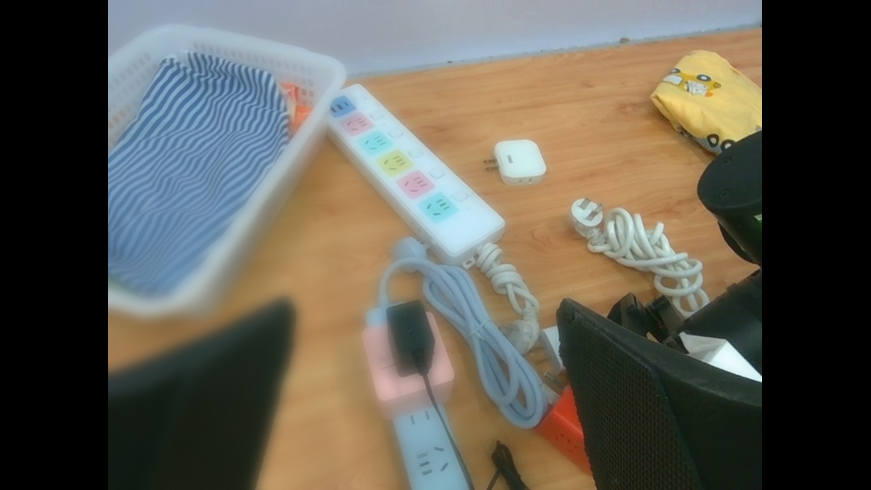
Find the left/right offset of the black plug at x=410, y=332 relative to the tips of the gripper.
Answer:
left by 1 cm
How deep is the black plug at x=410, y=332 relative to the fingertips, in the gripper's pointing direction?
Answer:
6 cm
